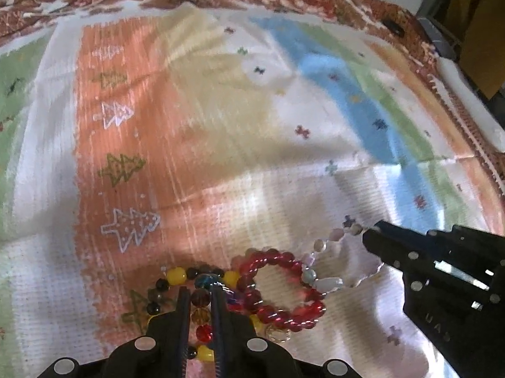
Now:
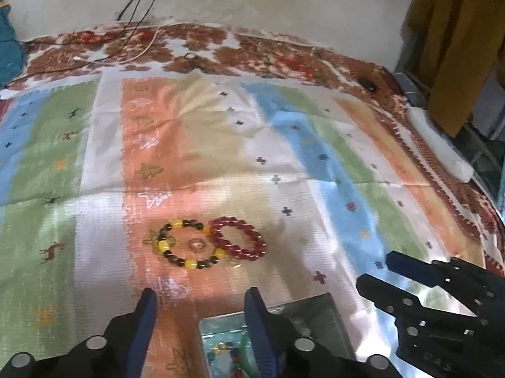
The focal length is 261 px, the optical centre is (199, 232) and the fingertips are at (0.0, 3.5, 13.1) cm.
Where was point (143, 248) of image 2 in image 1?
[123, 332]
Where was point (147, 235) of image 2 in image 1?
[127, 305]
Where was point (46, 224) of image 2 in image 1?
out of view
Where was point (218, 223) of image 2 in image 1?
[249, 264]
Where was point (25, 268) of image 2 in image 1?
out of view
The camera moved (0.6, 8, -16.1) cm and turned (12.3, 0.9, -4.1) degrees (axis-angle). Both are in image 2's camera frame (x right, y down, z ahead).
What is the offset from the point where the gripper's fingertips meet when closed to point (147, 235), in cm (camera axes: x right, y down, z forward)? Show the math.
Same point in image 1: (127, 305)
Lens distortion: small
With the camera's turn undone = (127, 305) rotated by (-12.3, -0.9, 4.1) degrees = (108, 365)
Parallax in y = 365 - 235 = 130 px
Pixels from centre = 365 - 232 = 133 px
Depth = (focal length * move down - pixels from centre * move ahead) / parallax = (261 * 8 - 133 * (-16.1)) / 130 = (2088 - (-2141.3)) / 130 = 4229.3 / 130 = 32.5 cm
Right of the camera ≈ -6.7 cm
Down from the camera ≈ 0.5 cm
From the fingertips = (right, down, depth) - fingertips = (-6.7, 0.5, 32.5) - (0.0, 3.5, 13.1) = (-6.7, -3.0, 19.4) cm
Would closing now pinch that exact spot? no
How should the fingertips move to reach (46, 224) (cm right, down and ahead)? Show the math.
Same point in image 1: out of view, so can't triangulate
Estimated depth ≈ 29.6 cm
Right of the camera ≈ -19.8 cm
Down from the camera ≈ -0.9 cm
From the fingertips = (right, down, depth) - fingertips = (-19.8, -0.9, 29.6) - (0.0, 3.5, 13.1) = (-19.8, -4.4, 16.5) cm
Would closing now pinch that exact spot? no
